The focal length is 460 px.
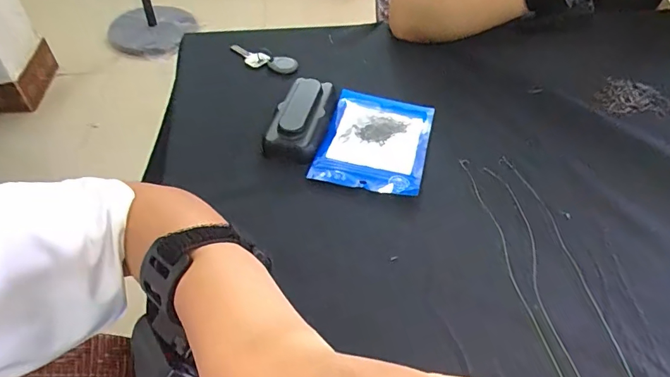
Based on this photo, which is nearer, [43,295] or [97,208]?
[43,295]

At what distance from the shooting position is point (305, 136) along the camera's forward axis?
0.42 metres

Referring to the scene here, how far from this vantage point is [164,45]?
2.14 m

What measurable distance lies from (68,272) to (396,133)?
1.013ft

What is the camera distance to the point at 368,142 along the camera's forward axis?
447 mm

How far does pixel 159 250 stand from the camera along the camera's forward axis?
0.763ft

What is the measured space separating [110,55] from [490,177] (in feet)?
6.59

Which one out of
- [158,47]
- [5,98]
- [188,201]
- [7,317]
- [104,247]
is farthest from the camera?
[158,47]

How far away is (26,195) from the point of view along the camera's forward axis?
0.26 meters

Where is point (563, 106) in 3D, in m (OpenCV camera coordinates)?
(0.236, -0.085, 0.472)

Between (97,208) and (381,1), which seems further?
(381,1)

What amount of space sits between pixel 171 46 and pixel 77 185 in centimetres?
205.3

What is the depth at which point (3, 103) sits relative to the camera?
161.8 cm

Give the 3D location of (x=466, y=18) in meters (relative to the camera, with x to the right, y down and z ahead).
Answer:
(0.165, -0.215, 0.576)

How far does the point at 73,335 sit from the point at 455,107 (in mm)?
385

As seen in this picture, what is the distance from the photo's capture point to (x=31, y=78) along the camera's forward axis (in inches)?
61.06

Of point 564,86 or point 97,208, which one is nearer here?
point 97,208

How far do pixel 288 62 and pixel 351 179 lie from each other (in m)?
0.21

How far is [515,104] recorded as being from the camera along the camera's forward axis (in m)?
0.46

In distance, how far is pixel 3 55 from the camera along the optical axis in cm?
140.8

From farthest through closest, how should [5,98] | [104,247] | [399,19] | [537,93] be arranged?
[5,98], [399,19], [537,93], [104,247]

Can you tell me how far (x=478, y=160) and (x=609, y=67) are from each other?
0.676 ft

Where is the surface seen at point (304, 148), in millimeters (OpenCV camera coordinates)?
(-28, -37, 419)
